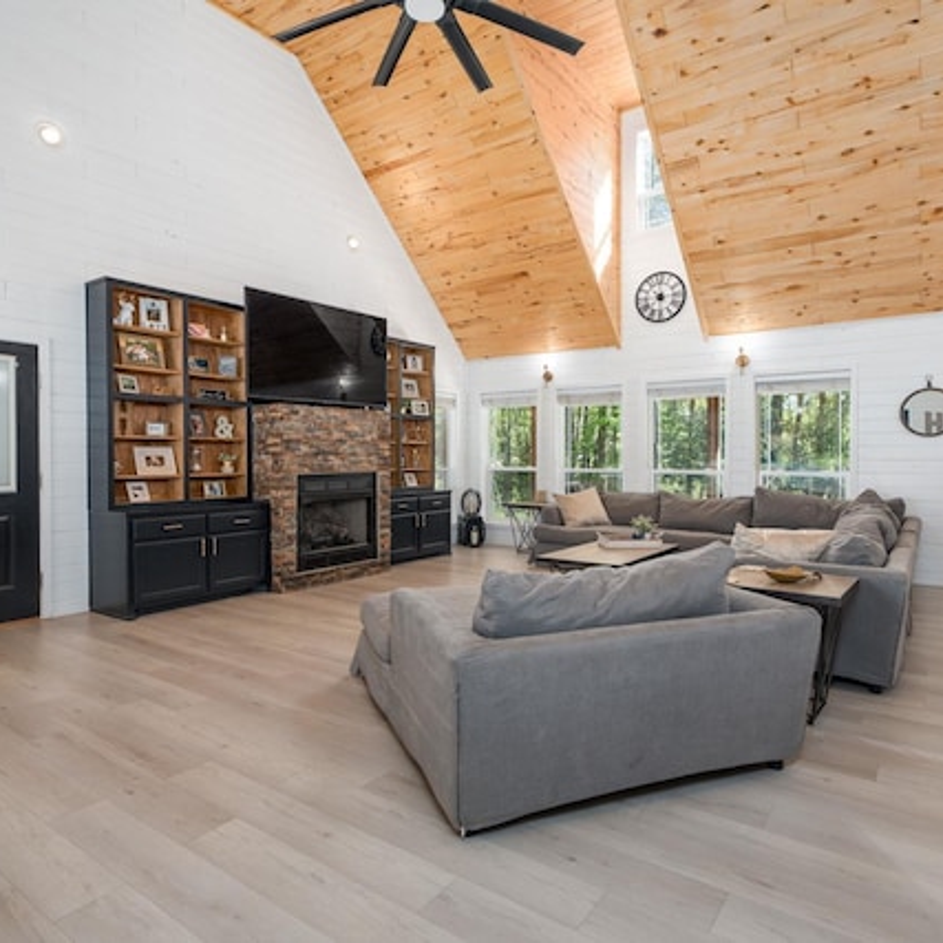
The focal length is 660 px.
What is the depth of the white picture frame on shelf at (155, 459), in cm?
551.2
